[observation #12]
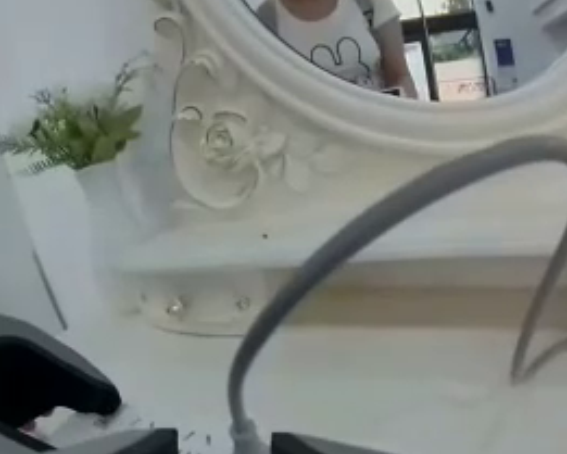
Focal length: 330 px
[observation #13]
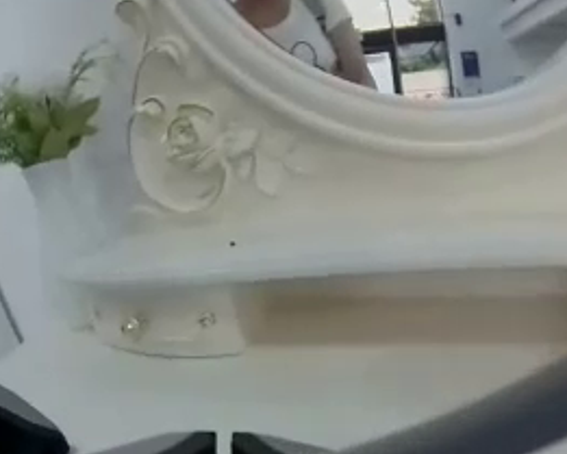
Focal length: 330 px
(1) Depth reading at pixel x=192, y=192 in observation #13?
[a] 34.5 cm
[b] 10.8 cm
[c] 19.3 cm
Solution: a
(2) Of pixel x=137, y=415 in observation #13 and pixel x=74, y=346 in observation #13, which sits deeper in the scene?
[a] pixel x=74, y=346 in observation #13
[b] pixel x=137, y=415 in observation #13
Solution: a
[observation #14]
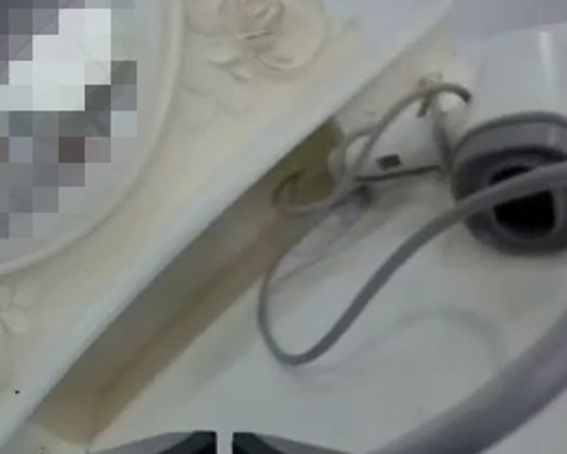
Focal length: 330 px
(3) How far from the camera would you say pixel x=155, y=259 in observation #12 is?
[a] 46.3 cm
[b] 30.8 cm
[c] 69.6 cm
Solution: b
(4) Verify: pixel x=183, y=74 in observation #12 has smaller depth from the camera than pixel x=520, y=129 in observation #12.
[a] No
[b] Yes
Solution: a
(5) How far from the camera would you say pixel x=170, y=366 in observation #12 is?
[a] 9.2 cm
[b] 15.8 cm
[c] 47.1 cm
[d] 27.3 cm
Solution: d
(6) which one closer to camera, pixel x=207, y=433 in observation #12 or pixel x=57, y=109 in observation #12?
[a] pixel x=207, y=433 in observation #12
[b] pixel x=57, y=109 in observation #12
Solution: a
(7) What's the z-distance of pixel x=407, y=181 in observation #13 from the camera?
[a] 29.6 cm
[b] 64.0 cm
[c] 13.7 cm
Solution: a
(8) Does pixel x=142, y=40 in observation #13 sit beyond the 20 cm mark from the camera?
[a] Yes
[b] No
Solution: a
